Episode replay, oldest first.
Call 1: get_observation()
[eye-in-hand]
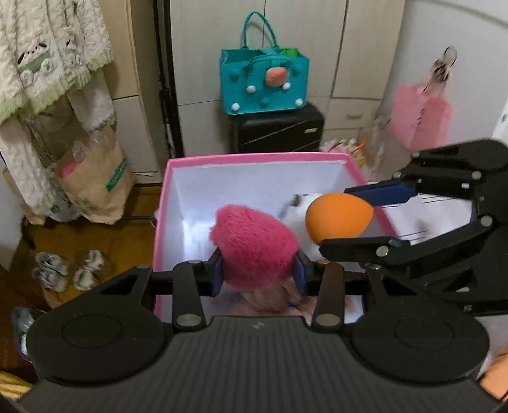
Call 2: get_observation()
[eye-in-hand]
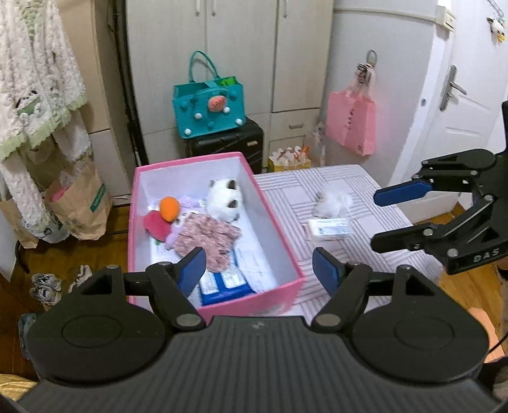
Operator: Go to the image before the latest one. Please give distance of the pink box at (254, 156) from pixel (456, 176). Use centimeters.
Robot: 19.1
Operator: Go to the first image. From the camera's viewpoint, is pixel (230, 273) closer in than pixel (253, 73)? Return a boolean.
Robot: True
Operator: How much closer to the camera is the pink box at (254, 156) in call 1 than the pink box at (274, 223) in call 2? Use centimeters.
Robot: 8.5
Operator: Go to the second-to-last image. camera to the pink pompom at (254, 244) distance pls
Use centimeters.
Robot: 13.2
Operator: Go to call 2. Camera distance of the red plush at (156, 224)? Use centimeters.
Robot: 38.8
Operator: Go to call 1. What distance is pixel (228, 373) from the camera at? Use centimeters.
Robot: 4.0
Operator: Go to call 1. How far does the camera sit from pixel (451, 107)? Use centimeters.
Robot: 65.2
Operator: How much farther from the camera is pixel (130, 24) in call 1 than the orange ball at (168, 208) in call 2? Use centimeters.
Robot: 25.5
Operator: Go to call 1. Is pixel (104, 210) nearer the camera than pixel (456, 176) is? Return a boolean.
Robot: False
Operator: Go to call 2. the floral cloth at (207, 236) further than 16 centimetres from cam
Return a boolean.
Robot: True
